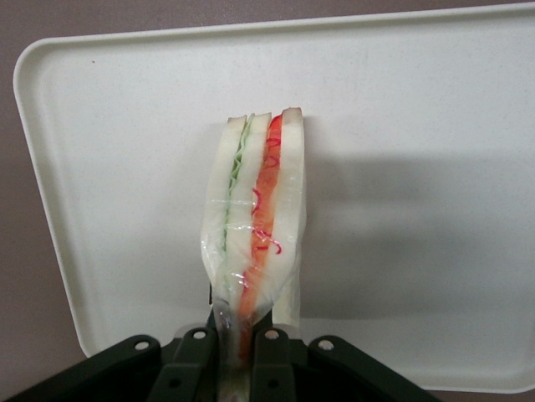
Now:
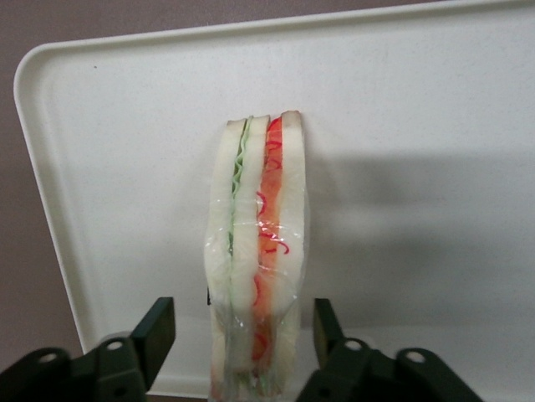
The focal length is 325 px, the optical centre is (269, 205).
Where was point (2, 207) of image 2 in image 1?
out of view
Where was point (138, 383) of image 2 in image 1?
on the gripper
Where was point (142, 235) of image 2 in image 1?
[136, 224]
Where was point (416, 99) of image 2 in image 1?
[393, 99]
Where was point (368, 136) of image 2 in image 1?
[349, 132]
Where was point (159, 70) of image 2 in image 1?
[155, 67]
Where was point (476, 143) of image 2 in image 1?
[446, 140]
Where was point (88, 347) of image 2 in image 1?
[82, 331]
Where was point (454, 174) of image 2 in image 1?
[427, 168]
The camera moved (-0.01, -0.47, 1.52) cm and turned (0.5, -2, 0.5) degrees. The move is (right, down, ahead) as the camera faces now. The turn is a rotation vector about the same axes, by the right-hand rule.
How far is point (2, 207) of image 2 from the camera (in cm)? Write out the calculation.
Match in image 1: out of view, so can't triangulate
Depth by eye: about 24.7 cm
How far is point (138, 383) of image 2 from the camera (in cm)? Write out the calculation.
Match in image 1: it moves with the camera, so can't triangulate
Depth by eye: about 8.6 cm
